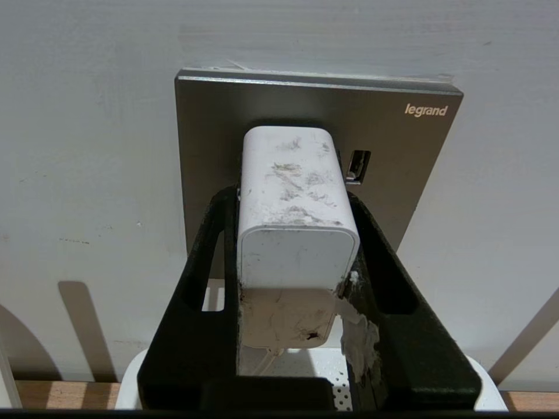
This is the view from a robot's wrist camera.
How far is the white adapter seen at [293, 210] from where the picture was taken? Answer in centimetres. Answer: 9.4 cm
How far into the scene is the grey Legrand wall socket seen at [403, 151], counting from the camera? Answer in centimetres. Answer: 12.6 cm
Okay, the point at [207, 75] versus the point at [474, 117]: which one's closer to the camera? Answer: The point at [207, 75]
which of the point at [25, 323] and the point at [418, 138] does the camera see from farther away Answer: The point at [25, 323]
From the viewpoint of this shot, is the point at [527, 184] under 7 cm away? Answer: No
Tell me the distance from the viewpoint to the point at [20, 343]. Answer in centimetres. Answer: 19.9 cm
